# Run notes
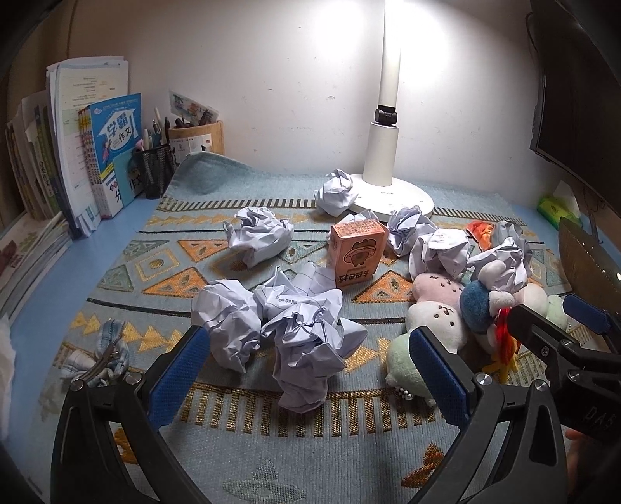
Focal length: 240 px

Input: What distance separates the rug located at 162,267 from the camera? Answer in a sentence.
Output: From where the picture was taken, the rug located at 162,267 is about 0.220 m away.
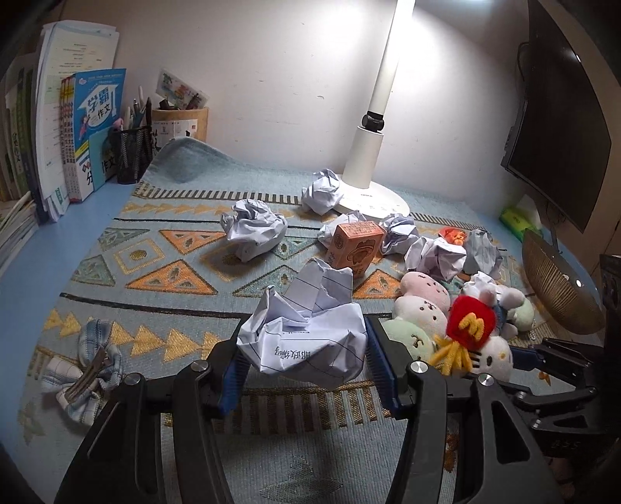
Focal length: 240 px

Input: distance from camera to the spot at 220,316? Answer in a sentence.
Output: The spot at 220,316 is at a depth of 0.166 m.
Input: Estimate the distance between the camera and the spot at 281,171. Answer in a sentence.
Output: From the viewpoint of this photo, the spot at 281,171 is 0.406 m away.
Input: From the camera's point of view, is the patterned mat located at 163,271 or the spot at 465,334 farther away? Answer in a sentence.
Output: In this photo, of the spot at 465,334 and the patterned mat located at 163,271, the more distant one is the patterned mat located at 163,271.
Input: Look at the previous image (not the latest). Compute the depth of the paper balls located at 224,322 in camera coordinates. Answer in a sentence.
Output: The camera sees the paper balls located at 224,322 at a depth of 0.123 m.
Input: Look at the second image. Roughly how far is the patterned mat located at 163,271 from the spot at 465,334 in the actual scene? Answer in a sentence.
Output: Taking depth into account, the patterned mat located at 163,271 and the spot at 465,334 are 0.242 m apart.
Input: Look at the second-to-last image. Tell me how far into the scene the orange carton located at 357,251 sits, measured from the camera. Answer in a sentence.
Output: Along the camera's viewing axis, the orange carton located at 357,251 is 0.184 m out.
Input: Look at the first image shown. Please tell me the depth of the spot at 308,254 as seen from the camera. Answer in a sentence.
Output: The z-distance from the camera to the spot at 308,254 is 0.244 m.
